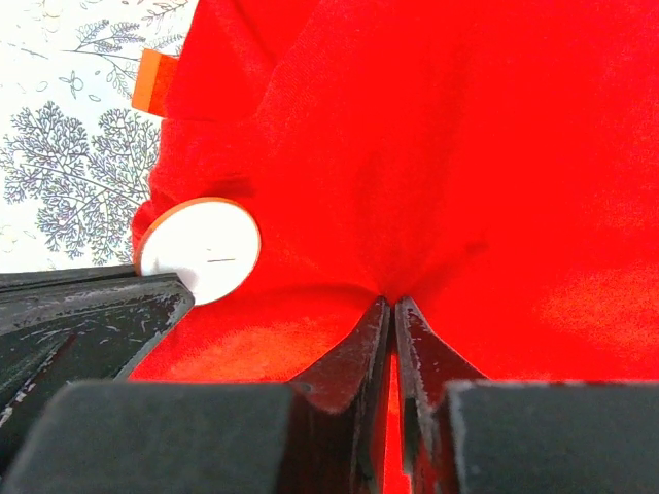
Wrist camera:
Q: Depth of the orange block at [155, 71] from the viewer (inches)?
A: Estimated at 7.0 in.
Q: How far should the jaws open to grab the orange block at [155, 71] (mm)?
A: About 14 mm, judging by the image.
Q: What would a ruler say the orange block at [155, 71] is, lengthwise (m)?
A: Estimated 0.023 m.
